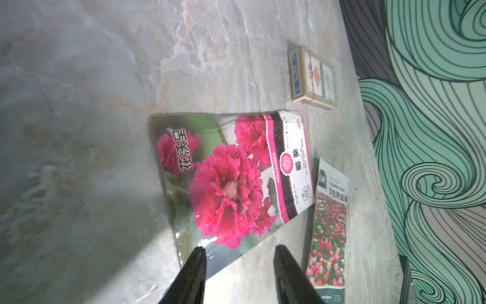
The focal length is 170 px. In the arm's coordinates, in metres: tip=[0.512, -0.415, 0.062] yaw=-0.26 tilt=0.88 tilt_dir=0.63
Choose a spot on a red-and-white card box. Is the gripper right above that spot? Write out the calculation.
Red-and-white card box: pixel (312, 76)
Where the gripper would land: (206, 233)
Offset right in the picture ≈ 0.130 m
Offset up in the picture ≈ 0.159 m
Picture right, in the arm's axes = (cos(yaw), sin(yaw)) = (cos(-0.26), sin(-0.26)) = (0.966, -0.257)
Picture up, in the arm's axes = (-sin(yaw), cos(yaw)) = (0.257, 0.966)
Move = offset right * picture right + offset up * picture up = 0.130 * (0.966, -0.257) + 0.159 * (0.257, 0.966) = (0.166, 0.120) m
Goal = tip + move = (0.512, -0.415) + (0.166, 0.120) = (0.678, -0.295) m
Length of the move = sqrt(0.166^2 + 0.120^2) = 0.205 m
Lined up (within 0.02 m)? 0.205 >= 0.02, so no
